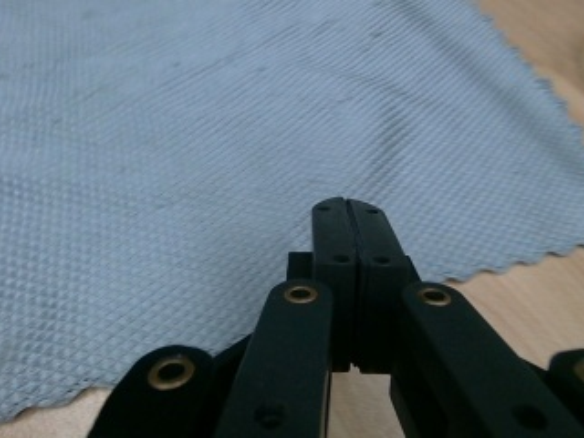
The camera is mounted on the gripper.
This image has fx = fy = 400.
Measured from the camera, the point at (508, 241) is 5 in away.
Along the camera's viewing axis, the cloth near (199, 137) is 6 in out.
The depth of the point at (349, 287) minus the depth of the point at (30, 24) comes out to -4 in.
